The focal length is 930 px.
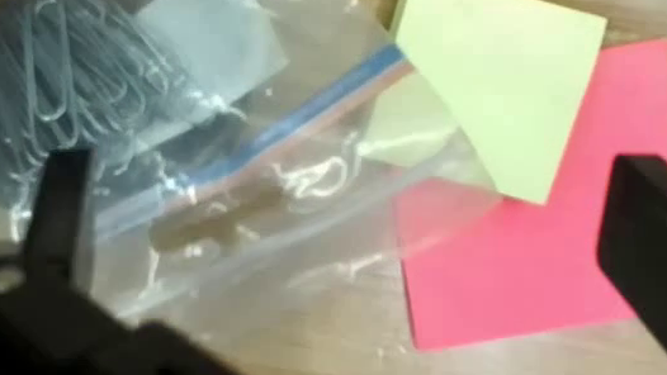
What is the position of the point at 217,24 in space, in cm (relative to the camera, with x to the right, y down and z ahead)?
(-2.5, -3.6, 20.0)

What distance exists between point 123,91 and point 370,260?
97 millimetres

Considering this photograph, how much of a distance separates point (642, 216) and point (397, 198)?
10.1cm

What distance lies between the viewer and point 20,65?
20.4 cm

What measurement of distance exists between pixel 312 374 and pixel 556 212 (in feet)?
0.276

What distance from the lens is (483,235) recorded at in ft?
0.901

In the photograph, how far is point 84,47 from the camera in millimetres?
203

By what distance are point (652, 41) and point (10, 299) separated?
0.206 m

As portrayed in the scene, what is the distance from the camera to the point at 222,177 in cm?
21.5

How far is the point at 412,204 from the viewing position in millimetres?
258

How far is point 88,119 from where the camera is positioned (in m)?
0.204

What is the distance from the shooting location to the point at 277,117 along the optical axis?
0.210 m

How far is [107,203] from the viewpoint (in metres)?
0.209

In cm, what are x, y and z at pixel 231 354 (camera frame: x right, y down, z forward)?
(-3.1, 4.9, 28.1)

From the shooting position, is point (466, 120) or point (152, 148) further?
point (466, 120)

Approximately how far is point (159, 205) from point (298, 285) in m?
0.072

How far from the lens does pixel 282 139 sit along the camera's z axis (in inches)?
8.44

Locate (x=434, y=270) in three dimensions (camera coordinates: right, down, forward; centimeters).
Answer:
(2.8, 2.3, 27.7)

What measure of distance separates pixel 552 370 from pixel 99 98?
0.163 metres

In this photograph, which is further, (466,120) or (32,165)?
(466,120)
